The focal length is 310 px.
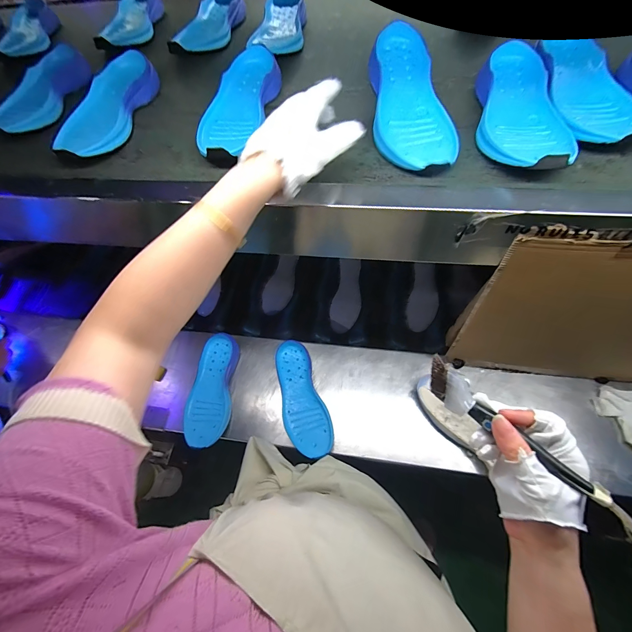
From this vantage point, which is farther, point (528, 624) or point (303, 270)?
point (303, 270)

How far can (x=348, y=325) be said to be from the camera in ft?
2.658

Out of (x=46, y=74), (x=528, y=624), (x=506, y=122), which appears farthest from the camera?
(x=46, y=74)

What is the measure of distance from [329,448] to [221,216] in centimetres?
49.8

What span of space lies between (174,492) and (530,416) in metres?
0.801

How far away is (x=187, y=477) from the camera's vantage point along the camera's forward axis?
79.9cm

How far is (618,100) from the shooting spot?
40.5 cm

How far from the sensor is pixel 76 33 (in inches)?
31.26

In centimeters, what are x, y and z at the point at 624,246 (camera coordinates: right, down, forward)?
(35.4, -7.9, 35.7)

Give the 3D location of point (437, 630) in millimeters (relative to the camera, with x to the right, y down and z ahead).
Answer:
(89, 230, 228)

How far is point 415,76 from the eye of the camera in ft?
1.456

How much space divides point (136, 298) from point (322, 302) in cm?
58.3

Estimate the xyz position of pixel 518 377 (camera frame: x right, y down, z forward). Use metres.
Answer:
(0.439, 0.134, 0.675)

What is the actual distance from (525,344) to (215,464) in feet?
2.630

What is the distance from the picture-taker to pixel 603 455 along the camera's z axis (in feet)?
1.959

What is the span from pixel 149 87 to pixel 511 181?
592 millimetres

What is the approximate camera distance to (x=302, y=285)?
855mm

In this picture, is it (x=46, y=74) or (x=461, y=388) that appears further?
(x=46, y=74)

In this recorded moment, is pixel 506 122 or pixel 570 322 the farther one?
pixel 570 322

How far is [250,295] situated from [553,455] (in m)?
0.725

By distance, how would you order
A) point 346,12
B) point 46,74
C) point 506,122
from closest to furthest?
1. point 506,122
2. point 46,74
3. point 346,12

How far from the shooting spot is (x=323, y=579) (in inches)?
8.78

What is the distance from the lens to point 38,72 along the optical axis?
564 millimetres
